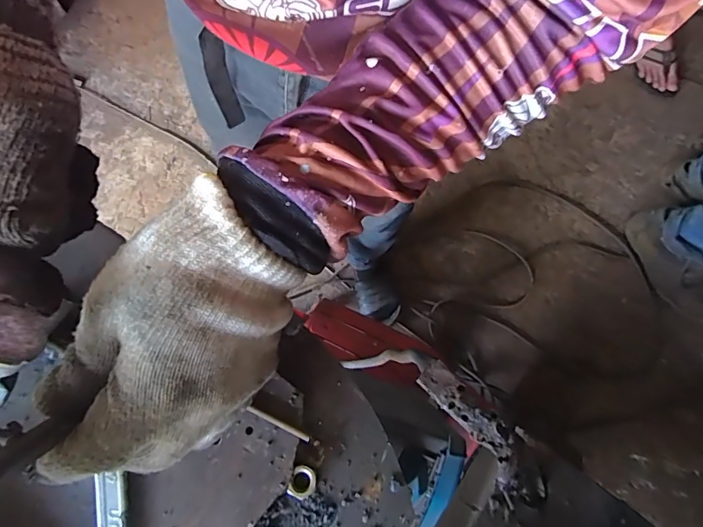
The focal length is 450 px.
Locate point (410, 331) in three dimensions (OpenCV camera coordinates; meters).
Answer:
(0.143, 0.167, 1.106)

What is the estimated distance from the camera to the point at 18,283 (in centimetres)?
19.4

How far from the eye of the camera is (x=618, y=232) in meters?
1.185

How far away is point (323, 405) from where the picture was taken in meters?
0.300

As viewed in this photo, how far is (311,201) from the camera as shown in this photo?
0.201 metres

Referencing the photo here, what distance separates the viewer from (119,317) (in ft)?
0.622

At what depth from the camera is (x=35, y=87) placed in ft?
0.674

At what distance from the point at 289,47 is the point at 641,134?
1.334m

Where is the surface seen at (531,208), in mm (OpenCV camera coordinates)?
(488, -149, 1229)

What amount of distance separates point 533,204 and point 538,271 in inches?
7.64

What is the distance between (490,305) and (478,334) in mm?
83

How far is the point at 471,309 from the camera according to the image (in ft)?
3.729

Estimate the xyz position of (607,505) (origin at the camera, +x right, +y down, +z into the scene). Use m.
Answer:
(0.165, 0.156, 0.292)

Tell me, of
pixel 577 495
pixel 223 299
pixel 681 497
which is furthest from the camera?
pixel 681 497

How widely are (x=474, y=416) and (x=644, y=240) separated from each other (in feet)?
3.677

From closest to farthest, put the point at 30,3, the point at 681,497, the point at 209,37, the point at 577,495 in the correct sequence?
the point at 30,3 → the point at 577,495 → the point at 209,37 → the point at 681,497

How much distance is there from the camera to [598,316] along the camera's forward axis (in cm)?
117.1

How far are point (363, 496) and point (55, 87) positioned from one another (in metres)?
0.281

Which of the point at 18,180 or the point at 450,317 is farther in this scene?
the point at 450,317

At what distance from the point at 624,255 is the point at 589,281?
110 millimetres

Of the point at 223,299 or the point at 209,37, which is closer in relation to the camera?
the point at 223,299

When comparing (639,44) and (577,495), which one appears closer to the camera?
(639,44)

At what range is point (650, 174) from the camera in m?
1.230
